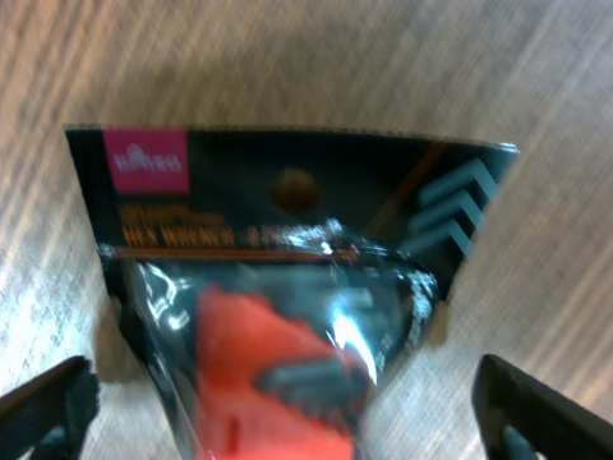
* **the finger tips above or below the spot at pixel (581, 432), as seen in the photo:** Above.
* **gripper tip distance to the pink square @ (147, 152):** 2.3 in.
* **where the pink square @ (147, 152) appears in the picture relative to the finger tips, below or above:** Above.
